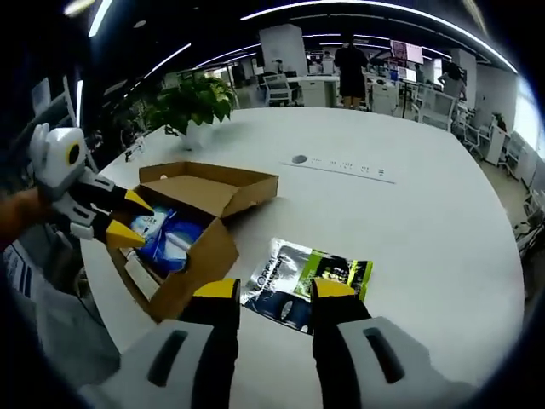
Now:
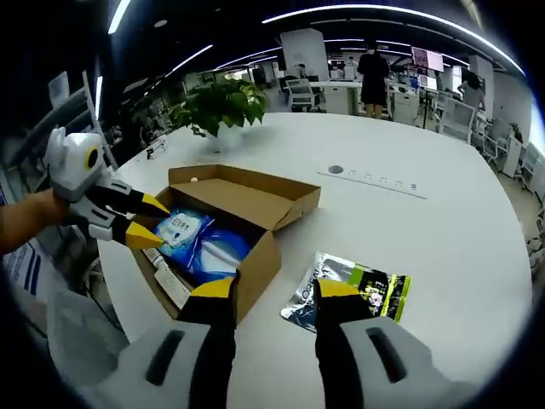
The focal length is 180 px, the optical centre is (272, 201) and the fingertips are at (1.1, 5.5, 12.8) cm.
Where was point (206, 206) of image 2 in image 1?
[170, 200]
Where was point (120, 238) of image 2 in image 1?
[101, 236]
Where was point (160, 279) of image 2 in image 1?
[129, 270]
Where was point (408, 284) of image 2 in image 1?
[370, 269]
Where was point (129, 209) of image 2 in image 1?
[111, 207]
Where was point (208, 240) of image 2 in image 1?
[170, 231]
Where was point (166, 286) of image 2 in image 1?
[134, 276]
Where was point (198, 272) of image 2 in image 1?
[161, 261]
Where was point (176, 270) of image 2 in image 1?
[145, 262]
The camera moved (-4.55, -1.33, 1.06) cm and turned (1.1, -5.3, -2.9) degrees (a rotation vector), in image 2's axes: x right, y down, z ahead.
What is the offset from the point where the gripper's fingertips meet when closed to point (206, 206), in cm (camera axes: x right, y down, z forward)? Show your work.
Same point in image 1: (170, 200)
Lens distortion: too large to triangulate
Depth ≈ 28.8 cm
Right of the camera ≈ -11.2 cm
Down from the camera ≈ 0.9 cm
From the fingertips = (right, down, depth) - fingertips = (-11.2, 0.9, 28.8) - (1.1, 5.5, 12.8) = (-12.3, -4.6, 16.0) cm
Between the fingers? no
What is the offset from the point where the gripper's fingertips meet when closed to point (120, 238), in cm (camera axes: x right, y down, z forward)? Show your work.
Same point in image 1: (101, 236)
Lens distortion: too large to triangulate
Depth ≈ 14.3 cm
Right of the camera ≈ -16.9 cm
Down from the camera ≈ 4.1 cm
From the fingertips = (right, down, depth) - fingertips = (-16.9, 4.1, 14.3) - (1.1, 5.5, 12.8) = (-18.0, -1.4, 1.5) cm
Between the fingers? no
